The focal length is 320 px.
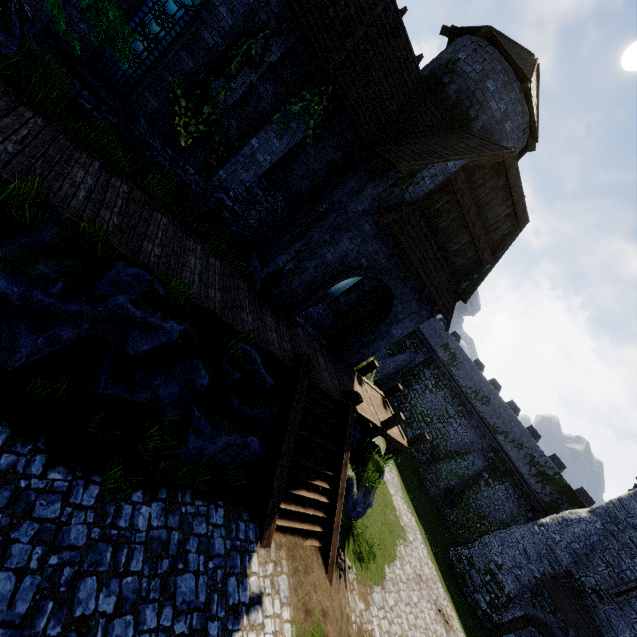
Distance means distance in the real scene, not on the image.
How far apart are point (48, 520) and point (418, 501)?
26224 mm

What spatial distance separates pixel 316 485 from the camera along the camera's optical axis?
9.77m

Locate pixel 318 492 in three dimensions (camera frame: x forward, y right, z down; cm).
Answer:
(969, -2, 528)

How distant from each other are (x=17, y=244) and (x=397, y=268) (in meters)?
10.1

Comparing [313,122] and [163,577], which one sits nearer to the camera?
[163,577]

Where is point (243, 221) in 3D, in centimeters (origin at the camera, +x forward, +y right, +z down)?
(1195, -282, -364)

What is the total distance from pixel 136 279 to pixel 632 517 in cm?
3068

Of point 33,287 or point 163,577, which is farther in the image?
point 163,577

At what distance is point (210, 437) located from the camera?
265 inches

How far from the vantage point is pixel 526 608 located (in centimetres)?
2089

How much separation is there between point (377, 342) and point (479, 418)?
23.2 m

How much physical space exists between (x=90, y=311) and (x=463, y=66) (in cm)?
1492

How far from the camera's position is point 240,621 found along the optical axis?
6012 mm

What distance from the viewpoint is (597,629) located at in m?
18.7

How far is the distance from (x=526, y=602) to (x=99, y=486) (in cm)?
2840

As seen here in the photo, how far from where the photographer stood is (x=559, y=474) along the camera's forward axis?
25.4 meters

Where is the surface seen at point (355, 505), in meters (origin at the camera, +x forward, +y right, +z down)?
(11.60, 1.36, 6.80)

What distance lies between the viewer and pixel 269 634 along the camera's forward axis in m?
6.36

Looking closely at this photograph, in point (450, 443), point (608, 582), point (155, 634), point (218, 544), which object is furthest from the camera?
point (450, 443)

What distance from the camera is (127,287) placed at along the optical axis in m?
5.73

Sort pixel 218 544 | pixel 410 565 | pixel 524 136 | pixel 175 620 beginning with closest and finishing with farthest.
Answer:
pixel 175 620, pixel 218 544, pixel 524 136, pixel 410 565

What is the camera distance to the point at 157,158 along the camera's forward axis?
32.4ft

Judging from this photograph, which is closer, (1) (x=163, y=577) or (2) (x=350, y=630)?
(1) (x=163, y=577)
